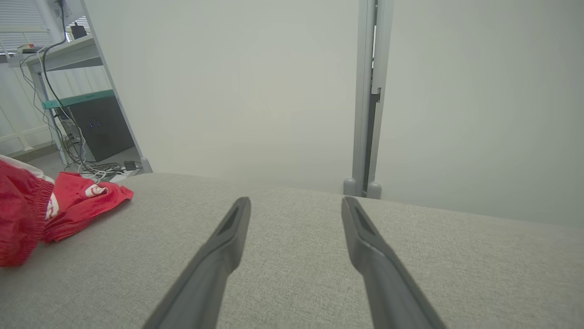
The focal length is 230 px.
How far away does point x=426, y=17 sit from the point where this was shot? Roughly 45.2cm.
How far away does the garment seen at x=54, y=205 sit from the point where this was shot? Roughly 33.7cm.
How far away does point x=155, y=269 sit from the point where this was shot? Roughly 26.2cm.
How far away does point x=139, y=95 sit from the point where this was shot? Roughly 89.6cm.
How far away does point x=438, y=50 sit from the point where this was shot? Roughly 46.8cm.
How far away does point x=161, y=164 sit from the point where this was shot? Roughly 105.4cm.
